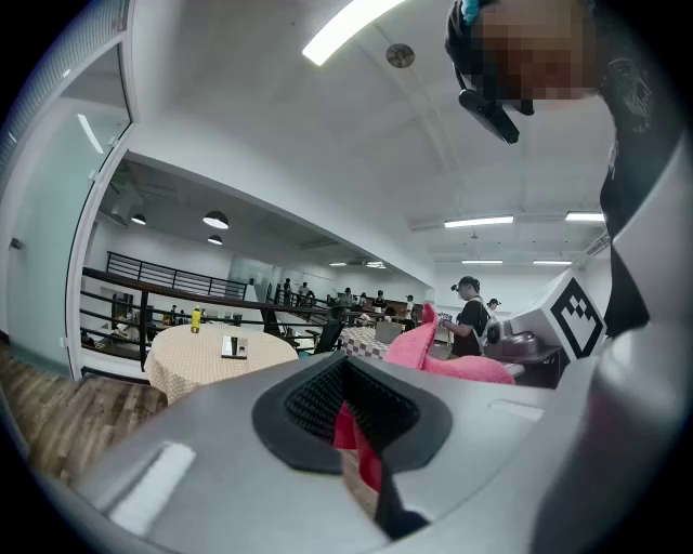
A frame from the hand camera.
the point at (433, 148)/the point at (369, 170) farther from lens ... point at (369, 170)
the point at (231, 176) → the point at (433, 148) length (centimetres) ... 338
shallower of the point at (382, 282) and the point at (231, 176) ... point at (231, 176)
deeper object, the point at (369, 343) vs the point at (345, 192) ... point at (345, 192)
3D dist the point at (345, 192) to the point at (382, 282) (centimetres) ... 589
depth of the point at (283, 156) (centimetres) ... 209
